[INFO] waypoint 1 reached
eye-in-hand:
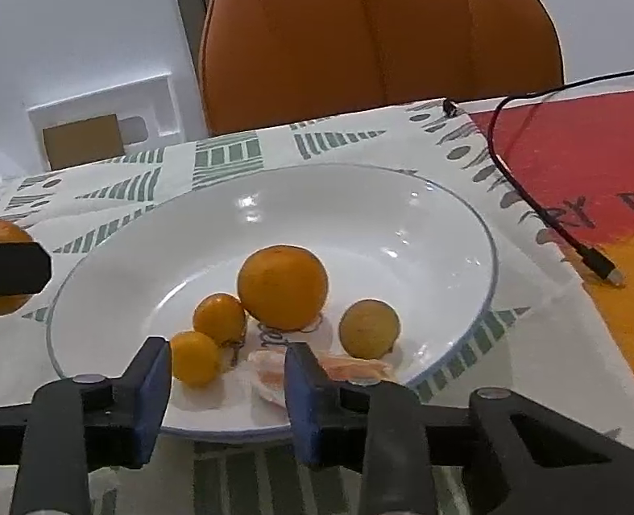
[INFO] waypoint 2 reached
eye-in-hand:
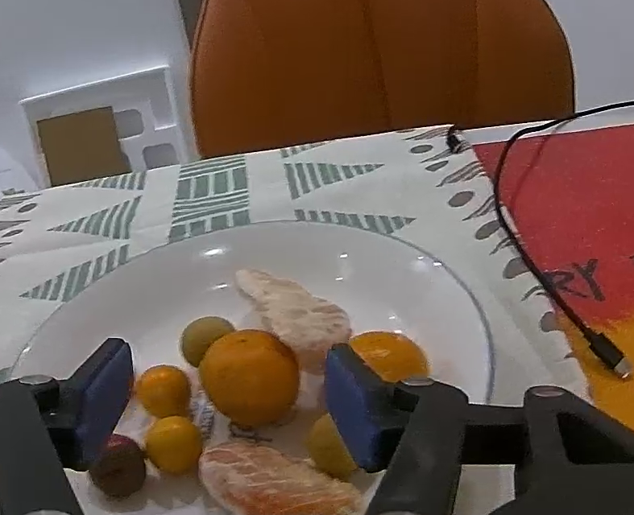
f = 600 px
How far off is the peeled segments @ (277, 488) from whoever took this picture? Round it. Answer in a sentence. The peeled segments @ (277, 488) sit about 0.20 meters away.
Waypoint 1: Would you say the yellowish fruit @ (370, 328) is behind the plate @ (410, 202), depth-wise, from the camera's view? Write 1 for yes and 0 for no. 0
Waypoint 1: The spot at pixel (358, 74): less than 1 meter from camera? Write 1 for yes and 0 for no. 1
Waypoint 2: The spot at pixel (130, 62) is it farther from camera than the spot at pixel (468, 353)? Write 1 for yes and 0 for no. 1
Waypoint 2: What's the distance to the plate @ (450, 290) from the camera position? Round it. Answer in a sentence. The plate @ (450, 290) sits about 0.26 meters away.
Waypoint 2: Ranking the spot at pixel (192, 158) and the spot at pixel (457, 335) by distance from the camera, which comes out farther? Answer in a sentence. That would be the spot at pixel (192, 158).
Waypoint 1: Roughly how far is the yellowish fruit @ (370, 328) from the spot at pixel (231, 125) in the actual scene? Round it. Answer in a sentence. I'd say 0.49 meters.
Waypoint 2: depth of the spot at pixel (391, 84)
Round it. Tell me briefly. 0.74 meters, roughly.
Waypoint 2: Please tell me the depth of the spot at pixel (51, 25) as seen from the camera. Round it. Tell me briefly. Estimated at 1.51 meters.
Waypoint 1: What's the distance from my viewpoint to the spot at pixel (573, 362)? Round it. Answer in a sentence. I'd estimate 0.23 meters.
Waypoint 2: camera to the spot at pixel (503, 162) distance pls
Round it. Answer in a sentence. The spot at pixel (503, 162) sits about 0.43 meters away.
